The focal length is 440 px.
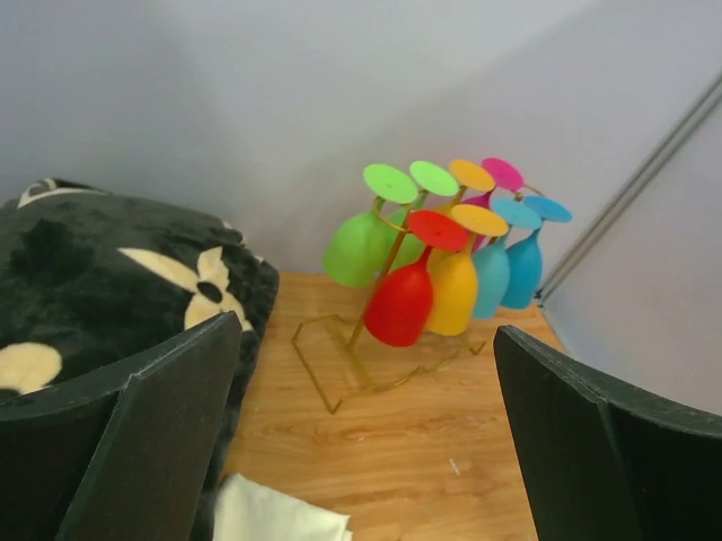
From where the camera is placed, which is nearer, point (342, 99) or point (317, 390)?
point (342, 99)

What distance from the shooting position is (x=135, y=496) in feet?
0.281

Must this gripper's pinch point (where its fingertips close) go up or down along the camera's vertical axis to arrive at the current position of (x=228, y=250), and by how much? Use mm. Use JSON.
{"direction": "up", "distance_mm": 50}

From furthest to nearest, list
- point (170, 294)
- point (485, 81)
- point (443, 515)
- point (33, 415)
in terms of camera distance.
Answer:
point (485, 81)
point (443, 515)
point (170, 294)
point (33, 415)

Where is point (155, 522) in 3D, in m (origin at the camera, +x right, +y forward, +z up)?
(-0.046, 0.094, -0.053)

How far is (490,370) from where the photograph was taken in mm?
858

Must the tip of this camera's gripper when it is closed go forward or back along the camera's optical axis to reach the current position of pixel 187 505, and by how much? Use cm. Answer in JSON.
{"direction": "back", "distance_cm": 3.8}

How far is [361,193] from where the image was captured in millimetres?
785

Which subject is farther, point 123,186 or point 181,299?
point 123,186

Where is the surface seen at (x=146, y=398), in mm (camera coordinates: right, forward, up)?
(-45, 88, -25)

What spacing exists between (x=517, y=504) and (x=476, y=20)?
28.52 inches

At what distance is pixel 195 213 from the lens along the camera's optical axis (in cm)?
60.6

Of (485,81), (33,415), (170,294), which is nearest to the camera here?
(33,415)

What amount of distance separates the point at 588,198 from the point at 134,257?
870mm

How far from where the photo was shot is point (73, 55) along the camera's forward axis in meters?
0.527

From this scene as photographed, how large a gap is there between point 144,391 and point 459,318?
0.552 meters

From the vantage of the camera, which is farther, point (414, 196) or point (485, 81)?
point (485, 81)

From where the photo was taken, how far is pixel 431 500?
640mm

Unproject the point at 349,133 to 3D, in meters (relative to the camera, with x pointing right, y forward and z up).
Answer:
(-0.030, 0.692, 0.222)

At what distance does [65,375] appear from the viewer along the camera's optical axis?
36.2cm

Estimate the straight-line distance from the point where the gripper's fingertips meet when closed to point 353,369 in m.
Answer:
0.628

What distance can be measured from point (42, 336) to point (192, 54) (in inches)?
15.19

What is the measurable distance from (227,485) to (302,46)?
22.82 inches

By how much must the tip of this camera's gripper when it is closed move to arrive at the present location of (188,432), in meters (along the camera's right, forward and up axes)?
(-0.044, -0.039, -0.021)

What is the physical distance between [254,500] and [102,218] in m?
0.386

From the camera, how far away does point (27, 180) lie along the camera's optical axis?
0.622m

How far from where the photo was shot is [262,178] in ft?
2.339
